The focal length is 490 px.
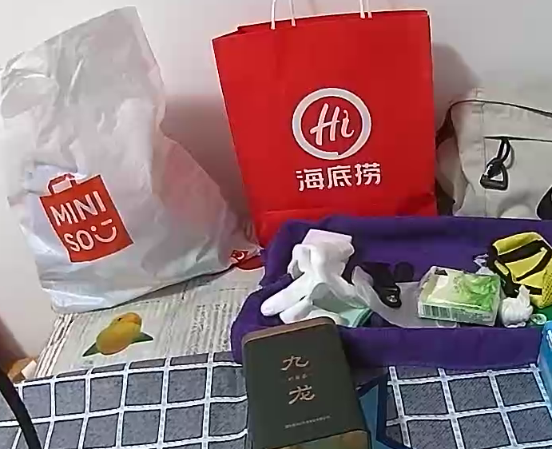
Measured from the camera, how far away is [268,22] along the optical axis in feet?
1.995

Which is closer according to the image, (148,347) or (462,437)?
(462,437)

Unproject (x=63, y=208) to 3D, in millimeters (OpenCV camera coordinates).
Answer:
(-228, -30, 498)

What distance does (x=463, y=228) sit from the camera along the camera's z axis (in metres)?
0.556

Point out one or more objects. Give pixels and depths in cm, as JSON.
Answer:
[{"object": "yellow pouch", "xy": [535, 269], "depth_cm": 46.4}, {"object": "red paper bag", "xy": [331, 117], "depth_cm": 53.6}, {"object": "dark green tin", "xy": [303, 403], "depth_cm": 32.1}, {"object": "white MINISO bag", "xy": [95, 172], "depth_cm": 48.0}, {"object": "green tissue packet", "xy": [458, 296], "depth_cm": 42.6}, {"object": "purple cloth tray", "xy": [423, 356], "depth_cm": 39.9}]

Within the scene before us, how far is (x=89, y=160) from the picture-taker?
0.476 meters

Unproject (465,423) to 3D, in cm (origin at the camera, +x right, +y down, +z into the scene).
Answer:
(15.0, 15.6, 34.6)

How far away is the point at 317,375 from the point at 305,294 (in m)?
0.106

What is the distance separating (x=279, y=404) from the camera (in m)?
0.326

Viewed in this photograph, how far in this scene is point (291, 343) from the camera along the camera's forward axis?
1.241 feet

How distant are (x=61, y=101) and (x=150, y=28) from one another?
0.733 ft

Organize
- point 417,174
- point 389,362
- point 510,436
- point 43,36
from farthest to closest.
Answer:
point 43,36, point 417,174, point 389,362, point 510,436

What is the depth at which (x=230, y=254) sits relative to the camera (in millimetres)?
609

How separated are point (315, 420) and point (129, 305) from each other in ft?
1.135

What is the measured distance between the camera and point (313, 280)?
431 millimetres

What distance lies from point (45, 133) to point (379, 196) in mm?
378

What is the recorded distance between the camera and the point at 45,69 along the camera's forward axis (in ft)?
1.383

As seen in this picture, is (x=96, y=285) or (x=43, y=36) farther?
(x=43, y=36)
